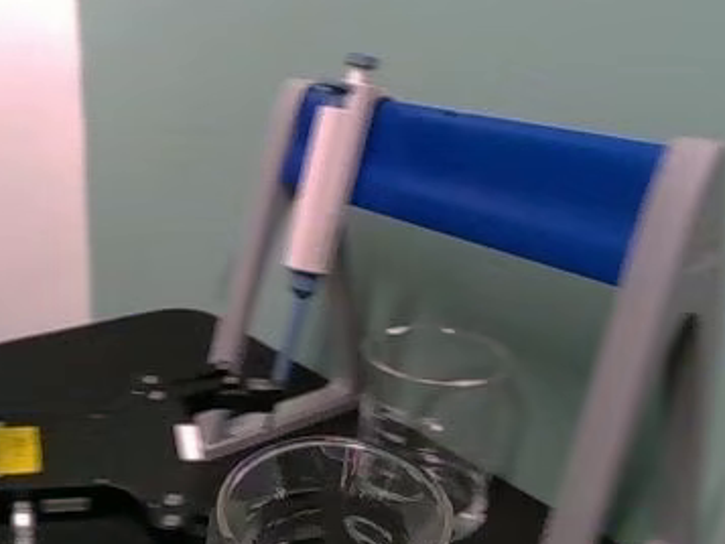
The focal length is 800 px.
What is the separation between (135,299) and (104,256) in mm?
89

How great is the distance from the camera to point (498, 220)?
431mm

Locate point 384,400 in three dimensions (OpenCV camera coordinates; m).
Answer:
(0.013, 0.078, 0.484)

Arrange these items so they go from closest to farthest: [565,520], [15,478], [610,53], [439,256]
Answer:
[15,478]
[565,520]
[610,53]
[439,256]

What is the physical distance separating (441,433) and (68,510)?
23.2 cm

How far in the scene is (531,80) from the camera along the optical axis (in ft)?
1.719

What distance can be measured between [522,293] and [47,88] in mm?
692

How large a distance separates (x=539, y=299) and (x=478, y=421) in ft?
0.354

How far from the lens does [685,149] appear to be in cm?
36.7

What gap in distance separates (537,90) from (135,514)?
0.356 m

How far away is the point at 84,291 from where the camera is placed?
3.578ft

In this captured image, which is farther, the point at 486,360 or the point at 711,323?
the point at 486,360

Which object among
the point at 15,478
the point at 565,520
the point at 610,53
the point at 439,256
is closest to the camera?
the point at 15,478

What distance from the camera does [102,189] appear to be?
1.007m

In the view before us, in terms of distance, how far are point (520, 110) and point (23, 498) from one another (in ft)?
1.248

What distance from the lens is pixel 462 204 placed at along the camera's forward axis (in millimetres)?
447

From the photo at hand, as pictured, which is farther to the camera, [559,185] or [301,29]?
[301,29]

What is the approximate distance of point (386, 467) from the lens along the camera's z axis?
171mm

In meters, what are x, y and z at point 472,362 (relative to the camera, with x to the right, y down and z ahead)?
(0.071, 0.060, 0.537)

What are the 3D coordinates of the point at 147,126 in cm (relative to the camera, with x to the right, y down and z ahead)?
(-24.5, -16.5, 89.4)

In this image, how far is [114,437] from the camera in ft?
1.140

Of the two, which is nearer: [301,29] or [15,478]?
[15,478]

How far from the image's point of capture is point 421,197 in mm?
467
